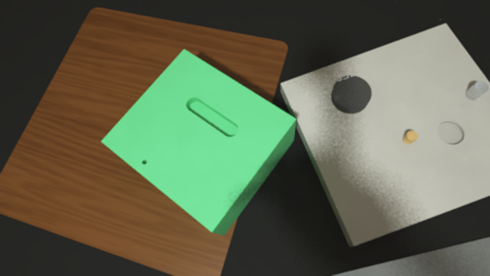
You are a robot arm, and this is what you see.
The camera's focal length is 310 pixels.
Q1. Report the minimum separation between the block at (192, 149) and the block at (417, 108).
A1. 0.4 inches

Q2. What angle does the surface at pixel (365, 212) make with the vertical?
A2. 90°

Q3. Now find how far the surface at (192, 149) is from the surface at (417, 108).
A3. 9.8 inches

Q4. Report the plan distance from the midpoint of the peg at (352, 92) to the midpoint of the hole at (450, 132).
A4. 4.3 inches

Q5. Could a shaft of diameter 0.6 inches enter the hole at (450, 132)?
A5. Yes

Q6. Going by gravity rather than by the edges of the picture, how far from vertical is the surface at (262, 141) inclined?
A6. 90°

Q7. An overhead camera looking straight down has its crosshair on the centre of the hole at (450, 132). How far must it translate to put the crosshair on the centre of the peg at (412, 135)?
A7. 1.8 inches

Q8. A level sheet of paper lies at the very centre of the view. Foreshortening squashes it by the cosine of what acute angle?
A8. 21°

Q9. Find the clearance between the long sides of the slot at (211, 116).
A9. 0.6 inches

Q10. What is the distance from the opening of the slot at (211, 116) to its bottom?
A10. 0.4 inches

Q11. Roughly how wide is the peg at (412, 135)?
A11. 0.4 inches

